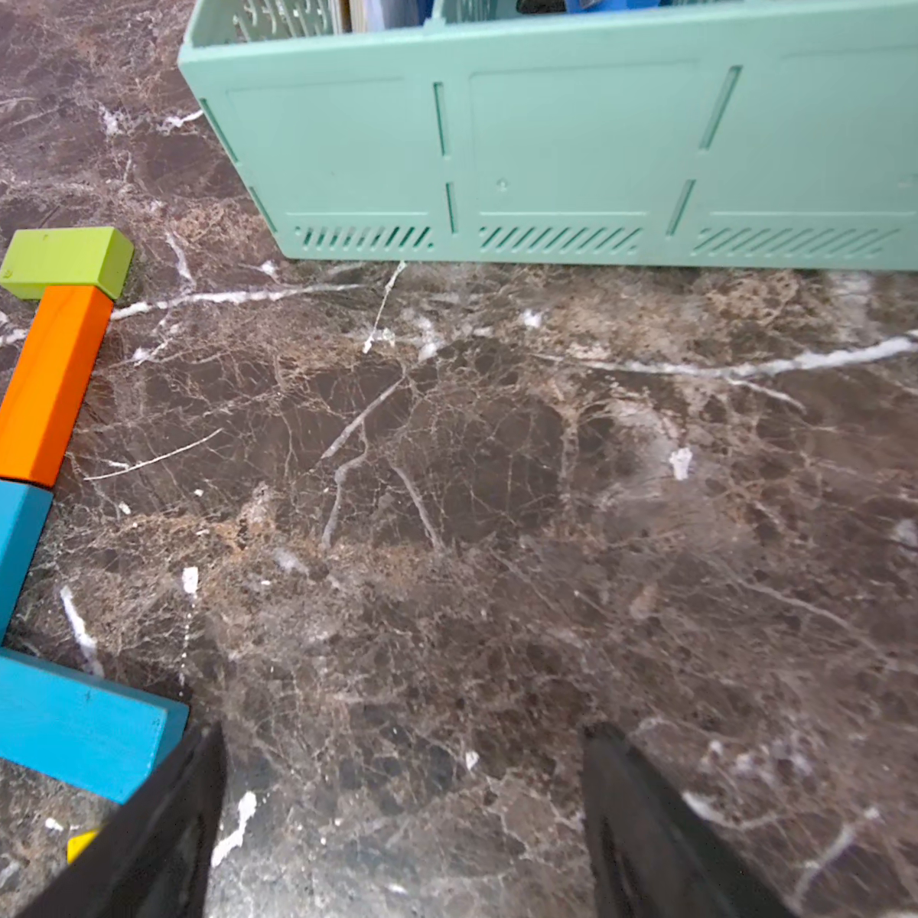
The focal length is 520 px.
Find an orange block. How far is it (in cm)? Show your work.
Pixel: (24, 444)
Endpoints: (15, 480), (79, 286)
Size in the image = √((79 − 15)² + (480 − 286)²) = 204 px
Physical size ≈ 8.9 cm
Distance = focal length × physical size ÷ size in the image = 520 × 8.9 ÷ 204 = 22.7 cm
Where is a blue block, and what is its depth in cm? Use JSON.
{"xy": [4, 514], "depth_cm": 21.2}
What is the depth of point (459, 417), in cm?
20.3
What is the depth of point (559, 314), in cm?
20.8
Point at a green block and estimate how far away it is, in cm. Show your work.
Pixel: (80, 253)
Endpoints: (2, 264), (130, 262)
Size in the image = √((130 − 2)² + (264 − 262)²) = 128 px
Physical size ≈ 6.6 cm
Distance = focal length × physical size ÷ size in the image = 520 × 6.6 ÷ 128 = 26.8 cm
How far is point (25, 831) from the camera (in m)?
0.189
